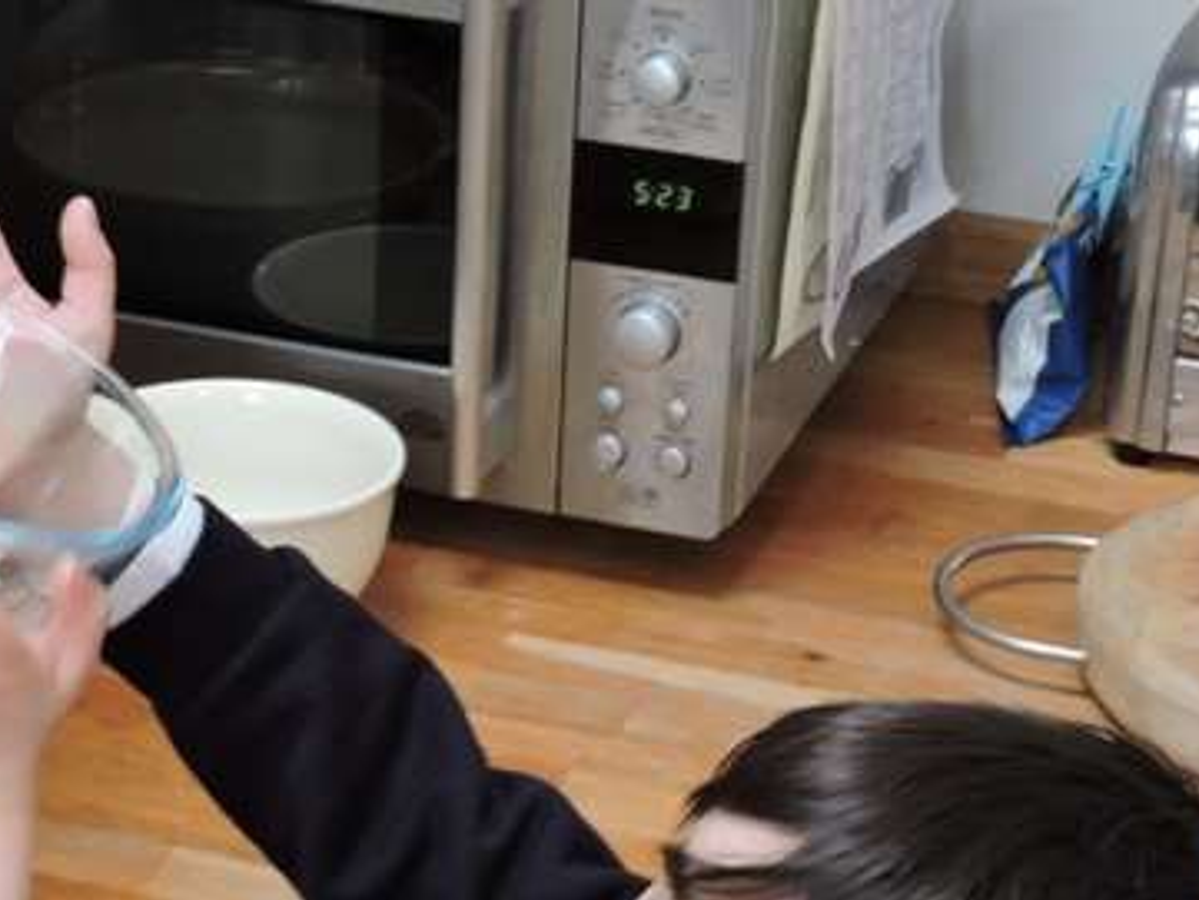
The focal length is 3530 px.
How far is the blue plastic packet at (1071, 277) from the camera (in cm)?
182.1
